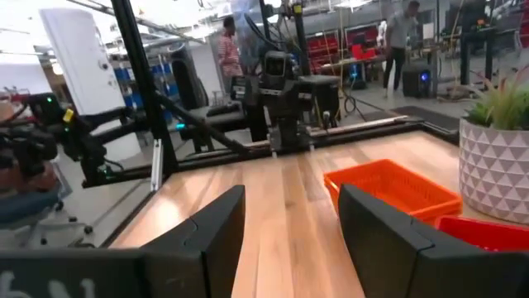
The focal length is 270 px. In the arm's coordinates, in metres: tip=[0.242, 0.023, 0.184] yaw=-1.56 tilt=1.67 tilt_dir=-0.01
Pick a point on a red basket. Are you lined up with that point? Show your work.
Red basket: pixel (494, 237)
Going straight down, the gripper lands: below the picture
Gap right in the picture ≈ 0.196 m
Gap up in the picture ≈ 0.137 m
Picture right, in the arm's axes = (cos(yaw), sin(yaw)) = (cos(-1.56), sin(-1.56)) = (0.011, -1.000)
Picture up, in the arm's axes = (-sin(yaw), cos(yaw)) = (1.000, 0.011)
Move = gap right * picture right + gap up * picture up = 0.196 * (0.011, -1.000) + 0.137 * (1.000, 0.011) = (0.139, -0.194) m
Goal = tip + move = (0.242, 0.023) + (0.139, -0.194) = (0.381, -0.171) m
Distance to move = sqrt(0.139^2 + (-0.194)^2) = 0.239 m
Lined up (within 0.02 m)? 0.239 >= 0.02, so no
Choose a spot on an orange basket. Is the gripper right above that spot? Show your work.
Orange basket: pixel (393, 185)
Going straight down, the gripper lands: below the picture
Gap right in the picture ≈ 0.161 m
Gap up in the picture ≈ 0.281 m
Picture right, in the arm's axes = (cos(yaw), sin(yaw)) = (cos(-1.56), sin(-1.56)) = (0.011, -1.000)
Picture up, in the arm's axes = (-sin(yaw), cos(yaw)) = (1.000, 0.011)
Move = gap right * picture right + gap up * picture up = 0.161 * (0.011, -1.000) + 0.281 * (1.000, 0.011) = (0.283, -0.158) m
Goal = tip + move = (0.242, 0.023) + (0.283, -0.158) = (0.525, -0.135) m
Distance to move = sqrt(0.283^2 + (-0.158)^2) = 0.324 m
Lined up (within 0.02 m)? 0.324 >= 0.02, so no
